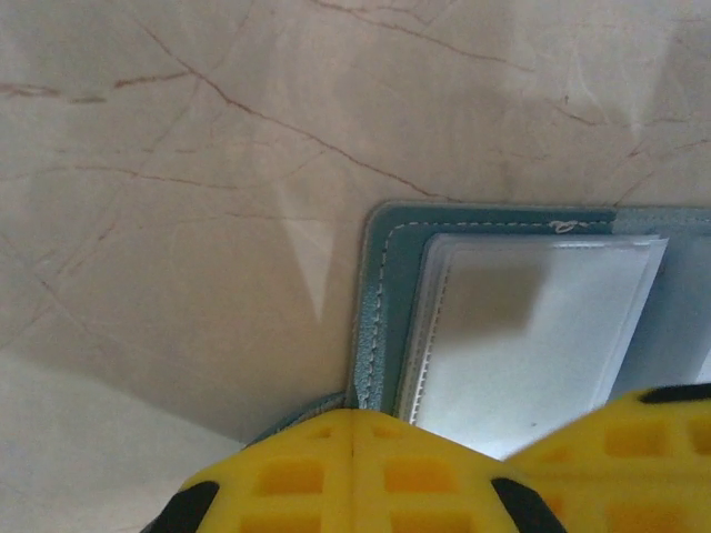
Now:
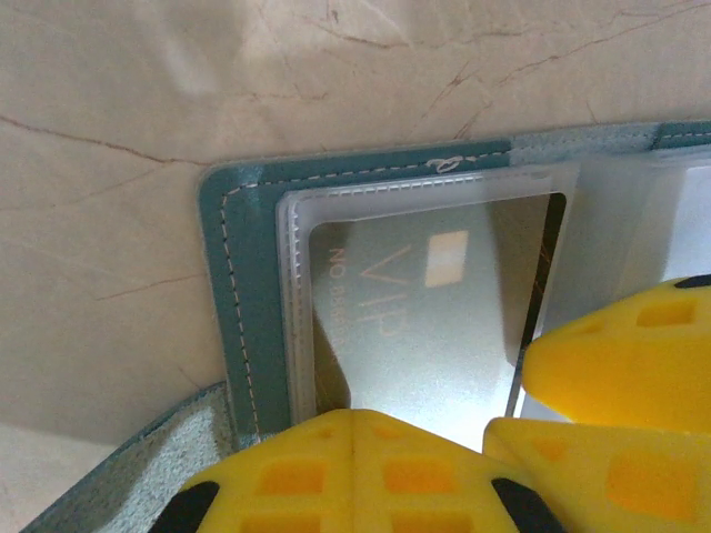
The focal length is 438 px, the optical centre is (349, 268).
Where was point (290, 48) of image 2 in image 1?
[532, 120]
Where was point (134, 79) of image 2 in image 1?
[431, 133]
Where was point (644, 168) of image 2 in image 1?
out of view
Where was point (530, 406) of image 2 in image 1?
hidden
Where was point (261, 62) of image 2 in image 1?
[511, 129]
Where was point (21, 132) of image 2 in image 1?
[352, 165]
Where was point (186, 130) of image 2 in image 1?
[451, 173]
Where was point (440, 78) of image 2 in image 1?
[622, 150]
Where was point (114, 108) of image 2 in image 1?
[413, 153]
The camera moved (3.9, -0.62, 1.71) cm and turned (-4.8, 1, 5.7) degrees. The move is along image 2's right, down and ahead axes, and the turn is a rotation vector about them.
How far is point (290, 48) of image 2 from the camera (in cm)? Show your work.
Match in image 1: (532, 120)
Lens distortion: small
Without the rotation = (532, 120) rotated by (4.8, -1, -5.7) degrees = (511, 61)
Disparity in x = 511 - 290 = 221 px
Pixels from centre = 511 - 349 = 162 px
Depth = (focal length * move right - pixels from centre * move ahead) / disparity = (438 * 3.9 - 162 * 1.71) / 221 = (1708.2 - 277.02) / 221 = 1431.18 / 221 = 6.5 cm
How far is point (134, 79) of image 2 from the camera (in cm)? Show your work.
Match in image 1: (431, 133)
Lens distortion: small
Without the rotation = (431, 133) rotated by (4.8, -1, -5.7) degrees = (409, 85)
Disparity in x = 409 - 134 = 275 px
Pixels from centre = 409 - 349 = 60 px
Depth = (focal length * move right - pixels from centre * move ahead) / disparity = (438 * 3.9 - 60 * 1.71) / 275 = (1708.2 - 102.6) / 275 = 1605.6 / 275 = 5.8 cm
